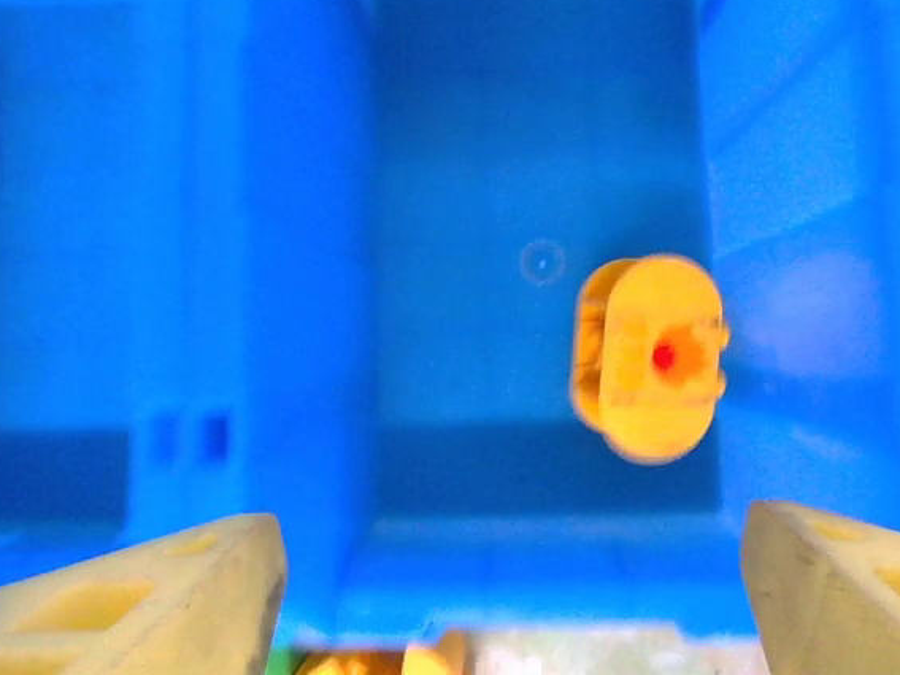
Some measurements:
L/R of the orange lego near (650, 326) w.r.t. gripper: right
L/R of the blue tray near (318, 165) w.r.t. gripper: left
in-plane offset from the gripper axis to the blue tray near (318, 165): left: 5.3 centimetres / up: 3.2 centimetres
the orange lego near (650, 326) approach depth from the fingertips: 10.3 centimetres
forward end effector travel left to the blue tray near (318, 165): 10.3 centimetres
